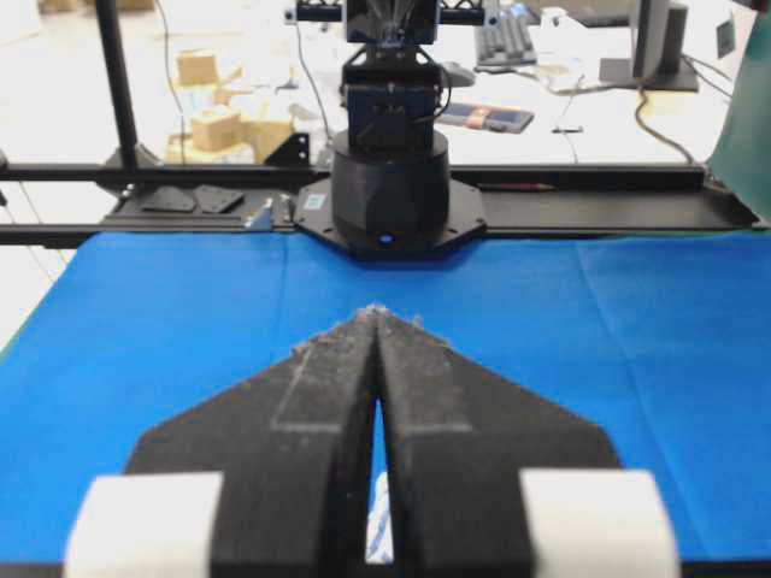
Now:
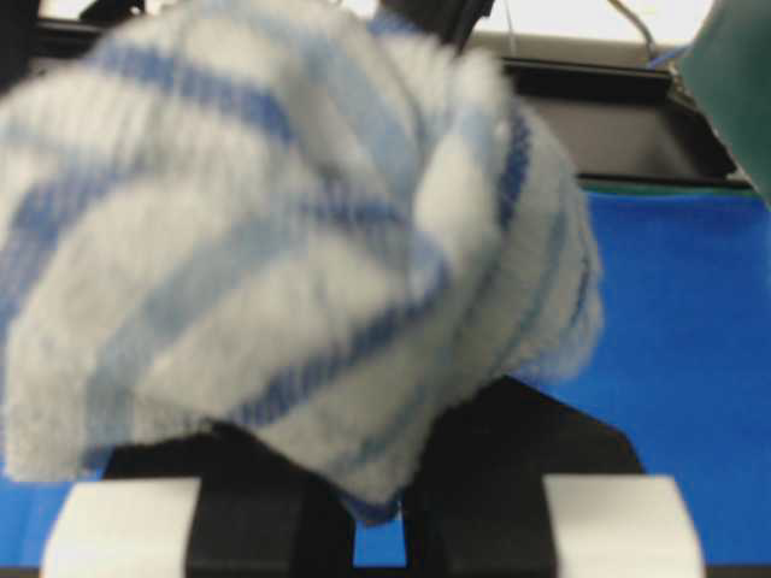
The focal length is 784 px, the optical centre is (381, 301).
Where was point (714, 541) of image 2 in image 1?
[751, 428]
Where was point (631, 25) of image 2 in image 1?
[674, 150]
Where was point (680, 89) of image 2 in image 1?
[711, 178]
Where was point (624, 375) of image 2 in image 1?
[676, 341]
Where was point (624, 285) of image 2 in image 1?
[674, 292]
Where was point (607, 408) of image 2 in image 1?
[664, 358]
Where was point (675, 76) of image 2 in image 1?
[706, 169]
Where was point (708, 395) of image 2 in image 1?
[743, 351]
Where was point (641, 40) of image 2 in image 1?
[683, 158]
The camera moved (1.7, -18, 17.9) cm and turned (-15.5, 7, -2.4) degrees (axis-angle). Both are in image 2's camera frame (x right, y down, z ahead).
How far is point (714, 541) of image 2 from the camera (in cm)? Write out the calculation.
Same point in image 1: (751, 428)
Lens distortion: small
Corrected for the turn = (751, 428) rotated by (15.5, -7, 2.4) degrees = (636, 226)
Parallax in y = 226 - 541 = -315 px
Pixels from centre = 226 - 301 = -75 px
Depth = (focal length * move down - pixels from centre * move ahead) / parallax = (784 * (-18) - (-75) * 17.9) / (-315) = (-14112 - (-1342.5)) / (-315) = -12769.5 / (-315) = 40.5 cm
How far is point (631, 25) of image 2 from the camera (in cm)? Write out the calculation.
Same point in image 1: (674, 150)
Lens distortion: small
Corrected for the turn = (674, 150) rotated by (15.5, -7, 2.4) degrees = (601, -65)
Parallax in y = -65 - 25 = -90 px
Pixels from centre = -65 - 301 = -366 px
Depth = (focal length * move down - pixels from centre * move ahead) / parallax = (784 * (-18) - (-366) * 17.9) / (-90) = (-14112 - (-6551.4)) / (-90) = -7560.6 / (-90) = 84.0 cm
